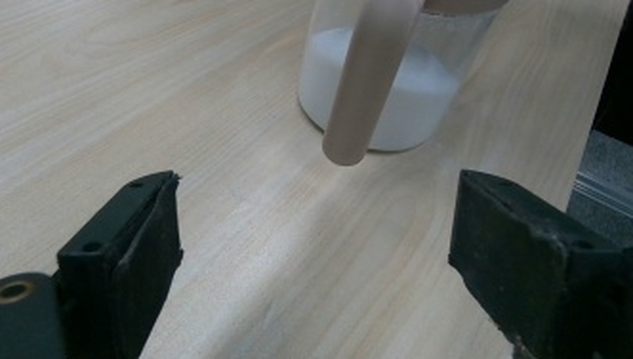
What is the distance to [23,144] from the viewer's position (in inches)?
6.83

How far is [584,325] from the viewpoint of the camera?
71mm

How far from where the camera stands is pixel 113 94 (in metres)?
0.204

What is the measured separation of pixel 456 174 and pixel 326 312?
103 millimetres

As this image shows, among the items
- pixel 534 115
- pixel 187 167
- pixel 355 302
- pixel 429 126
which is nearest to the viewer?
pixel 355 302

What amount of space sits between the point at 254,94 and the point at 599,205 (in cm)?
105.9

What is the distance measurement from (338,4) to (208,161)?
8.8cm

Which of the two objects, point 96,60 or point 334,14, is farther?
point 96,60

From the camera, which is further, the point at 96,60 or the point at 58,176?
the point at 96,60

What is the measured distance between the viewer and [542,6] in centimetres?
37.5

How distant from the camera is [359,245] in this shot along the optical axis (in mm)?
174

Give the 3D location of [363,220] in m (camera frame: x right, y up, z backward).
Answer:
(0.020, -0.018, -0.183)

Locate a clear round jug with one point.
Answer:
[408,52]

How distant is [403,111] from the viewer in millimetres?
192

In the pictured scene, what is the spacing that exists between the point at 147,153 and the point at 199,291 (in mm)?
72

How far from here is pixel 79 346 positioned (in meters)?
0.065

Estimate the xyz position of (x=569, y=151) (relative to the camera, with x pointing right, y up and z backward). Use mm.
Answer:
(140, 16, -241)

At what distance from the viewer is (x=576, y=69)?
0.306m
